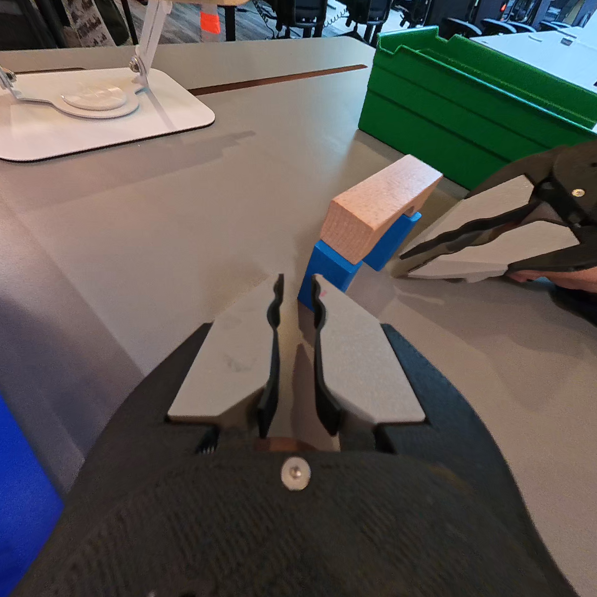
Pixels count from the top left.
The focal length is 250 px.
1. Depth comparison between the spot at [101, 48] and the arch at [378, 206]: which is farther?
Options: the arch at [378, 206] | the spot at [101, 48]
the spot at [101, 48]
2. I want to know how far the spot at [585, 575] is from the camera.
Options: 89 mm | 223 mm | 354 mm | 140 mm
140 mm
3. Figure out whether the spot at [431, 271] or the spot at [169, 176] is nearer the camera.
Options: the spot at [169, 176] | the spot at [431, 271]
the spot at [431, 271]
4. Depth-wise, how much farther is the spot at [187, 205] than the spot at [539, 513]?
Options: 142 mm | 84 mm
84 mm
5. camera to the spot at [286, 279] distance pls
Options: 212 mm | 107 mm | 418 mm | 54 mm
212 mm
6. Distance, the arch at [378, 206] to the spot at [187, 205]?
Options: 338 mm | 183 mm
183 mm
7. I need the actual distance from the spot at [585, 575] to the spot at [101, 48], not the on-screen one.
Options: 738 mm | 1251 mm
738 mm
